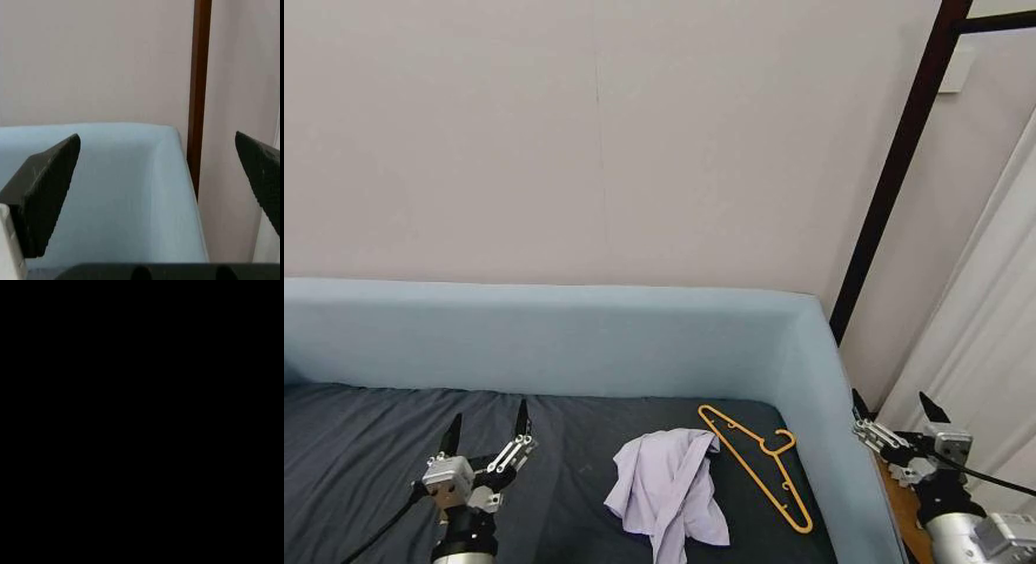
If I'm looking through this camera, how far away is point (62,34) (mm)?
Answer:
667 mm.
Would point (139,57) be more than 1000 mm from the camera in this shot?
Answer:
No.
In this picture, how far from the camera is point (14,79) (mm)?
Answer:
698 mm.
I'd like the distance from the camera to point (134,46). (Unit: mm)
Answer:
675 mm.
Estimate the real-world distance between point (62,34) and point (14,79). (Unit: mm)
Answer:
223 mm.
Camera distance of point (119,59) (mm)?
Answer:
687 mm.
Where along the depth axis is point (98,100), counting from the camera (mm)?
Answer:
720 mm.
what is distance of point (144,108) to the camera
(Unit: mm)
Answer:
723 mm.
